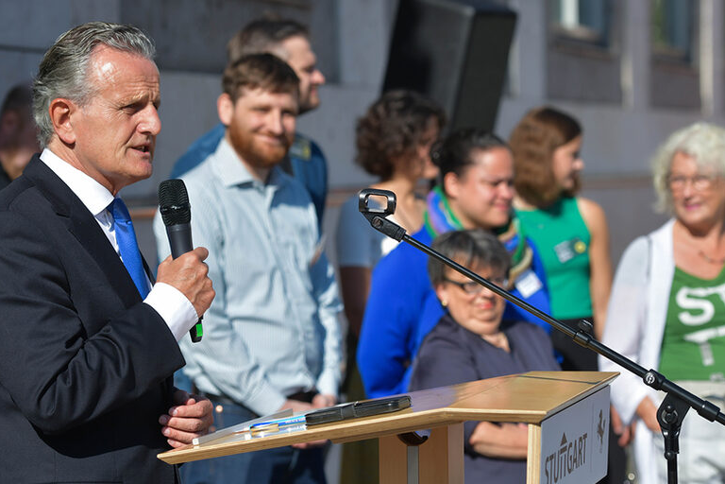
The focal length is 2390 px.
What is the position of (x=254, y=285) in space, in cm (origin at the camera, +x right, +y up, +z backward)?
(-35, -14, -771)

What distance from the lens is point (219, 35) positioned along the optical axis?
13.1 m

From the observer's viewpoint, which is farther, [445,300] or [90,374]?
[445,300]

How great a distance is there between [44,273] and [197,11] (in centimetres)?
839

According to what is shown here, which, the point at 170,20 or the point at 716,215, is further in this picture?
the point at 170,20

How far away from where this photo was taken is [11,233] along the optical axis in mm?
4505

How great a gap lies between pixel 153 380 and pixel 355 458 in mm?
4852

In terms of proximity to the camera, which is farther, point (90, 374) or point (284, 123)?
point (284, 123)

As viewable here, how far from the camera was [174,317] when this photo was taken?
461 cm

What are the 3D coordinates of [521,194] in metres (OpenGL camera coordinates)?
(0.69, 0.21, -10.40)

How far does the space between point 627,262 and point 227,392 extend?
1.96 m

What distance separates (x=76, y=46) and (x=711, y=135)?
456cm

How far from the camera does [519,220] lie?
385 inches

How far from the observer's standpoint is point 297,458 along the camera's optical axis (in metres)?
7.81

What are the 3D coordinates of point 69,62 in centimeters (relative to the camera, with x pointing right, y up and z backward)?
(-59, 36, -479)

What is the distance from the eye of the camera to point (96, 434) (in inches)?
182

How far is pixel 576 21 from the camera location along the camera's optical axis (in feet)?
82.3

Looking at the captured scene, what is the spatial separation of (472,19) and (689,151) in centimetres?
221

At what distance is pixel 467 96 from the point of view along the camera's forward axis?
36.9ft

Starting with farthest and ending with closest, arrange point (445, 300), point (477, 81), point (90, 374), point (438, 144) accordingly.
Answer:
point (477, 81) → point (438, 144) → point (445, 300) → point (90, 374)

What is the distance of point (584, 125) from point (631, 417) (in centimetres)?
1487

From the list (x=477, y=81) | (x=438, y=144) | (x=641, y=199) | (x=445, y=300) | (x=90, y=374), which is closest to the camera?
(x=90, y=374)

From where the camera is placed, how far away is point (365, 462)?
9258mm
